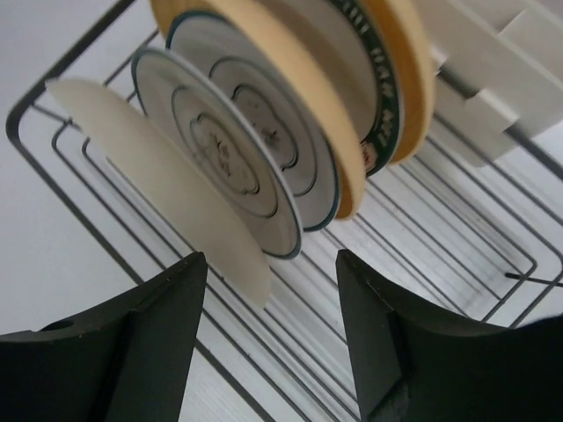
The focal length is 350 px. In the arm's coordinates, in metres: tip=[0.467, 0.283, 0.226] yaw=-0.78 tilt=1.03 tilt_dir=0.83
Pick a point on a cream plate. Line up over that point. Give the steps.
Cream plate: pixel (159, 168)
Where the gripper would land: (289, 264)
Offset right in the image ≈ -0.061 m
Offset up in the image ≈ 0.048 m
Image right, in the arm's axes = (cos(yaw), sin(yaw)) = (cos(-0.78), sin(-0.78)) = (0.711, -0.703)
Image up, in the arm's axes = (-sin(yaw), cos(yaw)) = (0.703, 0.711)
Move = offset right * image right + offset up * image up = -0.061 * (0.711, -0.703) + 0.048 * (0.703, 0.711) = (-0.010, 0.077) m
Target = tip + move = (0.467, 0.283) + (-0.010, 0.077) = (0.457, 0.360) m
Length of the move = sqrt((-0.010)^2 + 0.077^2) = 0.078 m
Already lined up (within 0.02 m)? 0.078 >= 0.02, so no
